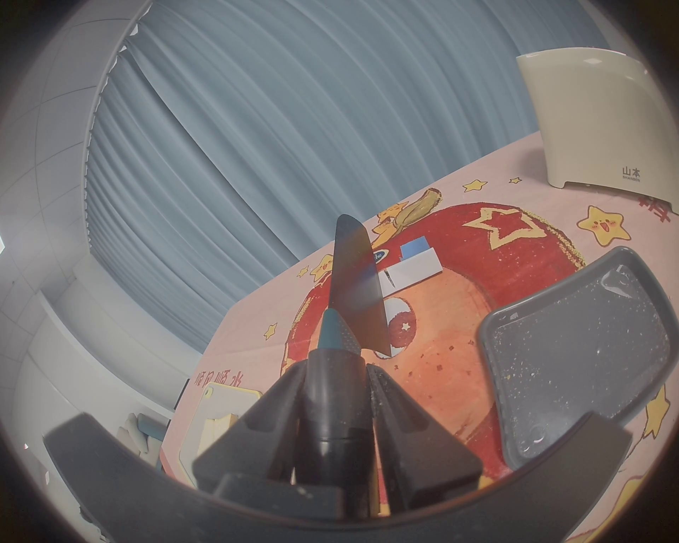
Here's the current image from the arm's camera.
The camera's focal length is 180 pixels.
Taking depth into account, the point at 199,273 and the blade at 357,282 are 1.70 m apart.
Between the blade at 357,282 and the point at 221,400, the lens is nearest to the blade at 357,282.
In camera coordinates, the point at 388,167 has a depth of 0.74 m.
